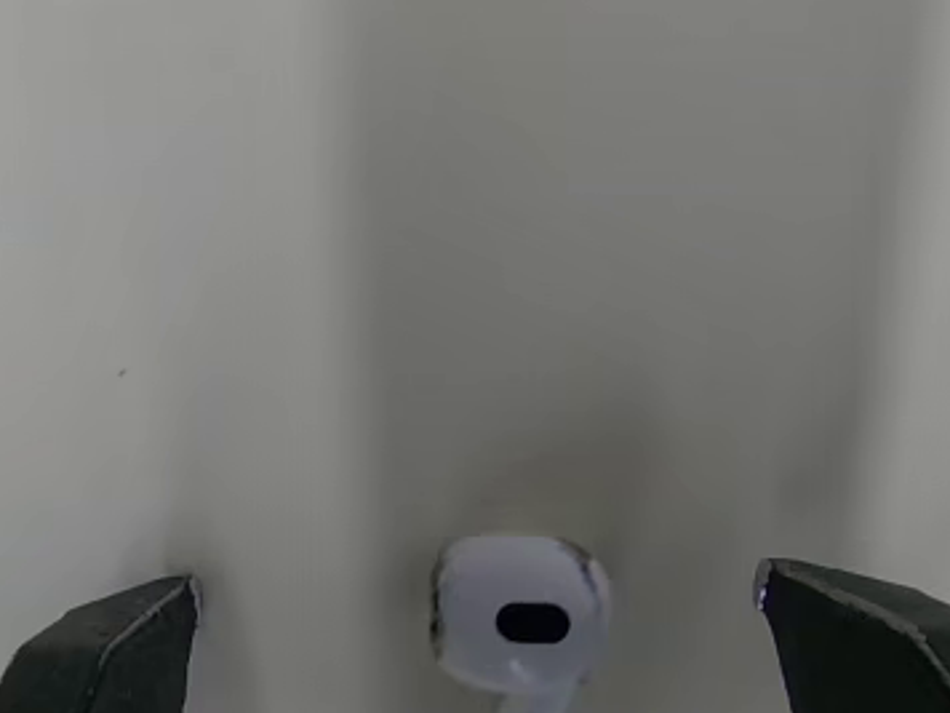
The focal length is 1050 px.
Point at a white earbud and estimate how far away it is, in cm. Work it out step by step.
Pixel: (516, 599)
Edge pixels: (444, 664), (591, 664)
Size in the image = 591 - 444 = 147 px
Actual size ~ 1.4 cm
Distance = focal length * actual size / size in the image = 1050 * 1.4 / 147 = 10.0 cm
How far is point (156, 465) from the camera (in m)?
0.098
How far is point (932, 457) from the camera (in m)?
0.102
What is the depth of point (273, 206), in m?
0.089
